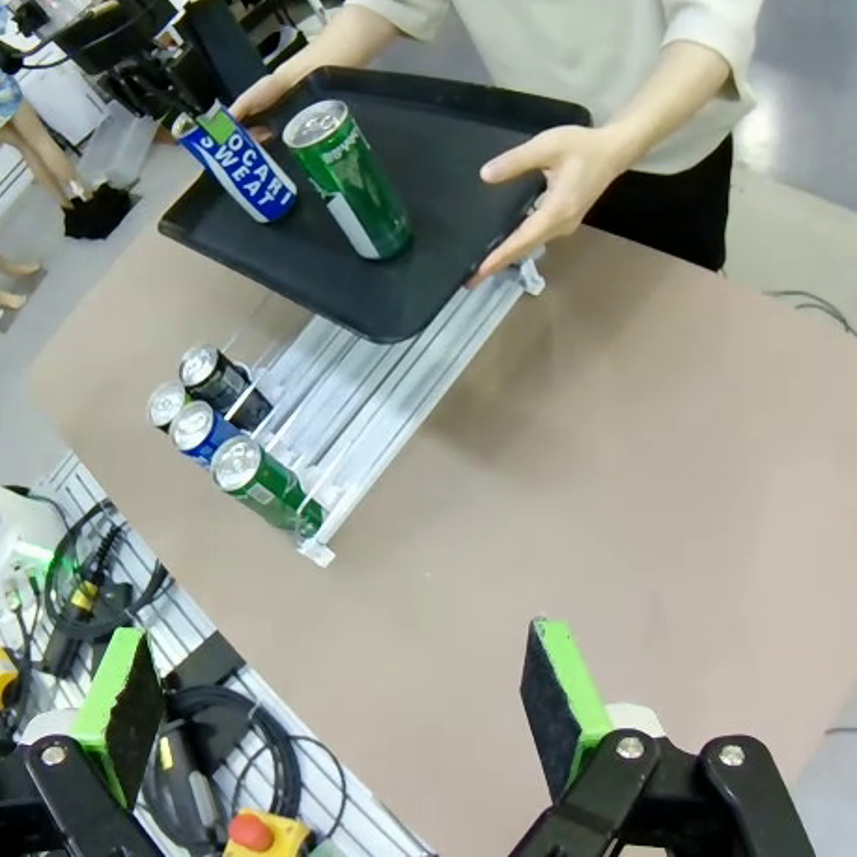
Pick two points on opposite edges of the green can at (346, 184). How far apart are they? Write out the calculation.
True size ≈ 5.0 cm
Edge pixels: (323, 198), (378, 166)
Size in the image = √((378 − 323)² + (198 − 166)²) = 64 px
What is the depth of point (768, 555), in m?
0.484
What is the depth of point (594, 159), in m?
0.480
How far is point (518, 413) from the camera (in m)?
0.648
